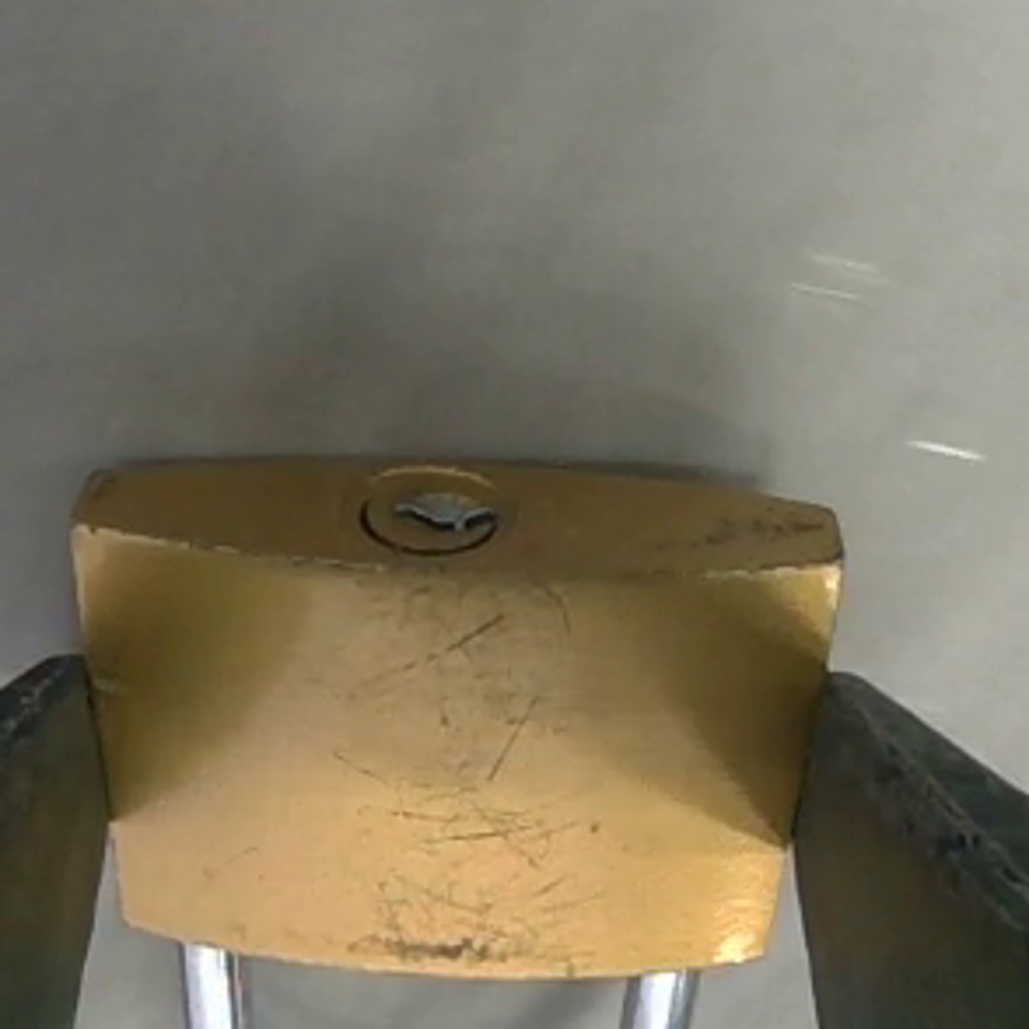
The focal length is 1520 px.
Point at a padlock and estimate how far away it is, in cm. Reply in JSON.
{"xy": [453, 673], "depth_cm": 12.5}
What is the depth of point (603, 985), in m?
0.19
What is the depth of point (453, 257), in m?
0.13
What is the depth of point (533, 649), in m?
0.12
